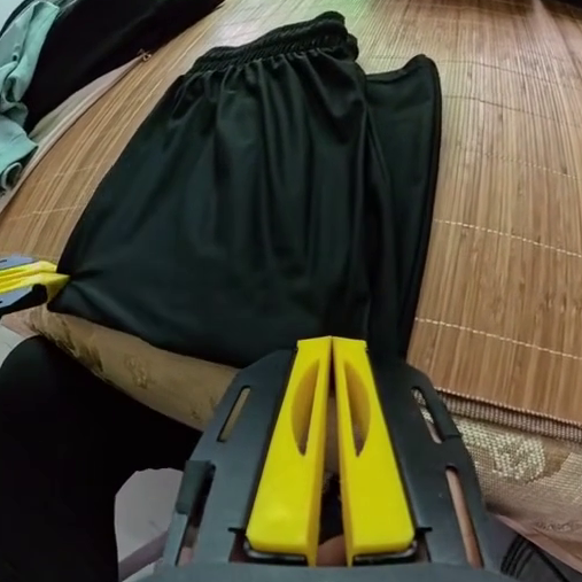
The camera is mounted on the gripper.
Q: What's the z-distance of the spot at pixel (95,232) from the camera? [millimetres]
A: It's roughly 374 millimetres from the lens.
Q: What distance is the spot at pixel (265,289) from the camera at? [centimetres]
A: The spot at pixel (265,289) sits about 24.2 centimetres away.
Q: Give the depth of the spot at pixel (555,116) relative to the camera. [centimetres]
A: Close to 25.6 centimetres.
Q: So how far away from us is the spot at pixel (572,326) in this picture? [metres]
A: Estimated at 0.179 metres.
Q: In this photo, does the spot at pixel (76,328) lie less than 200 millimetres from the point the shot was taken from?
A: No.
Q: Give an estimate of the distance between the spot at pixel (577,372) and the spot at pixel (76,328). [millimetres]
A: About 532 millimetres apart.
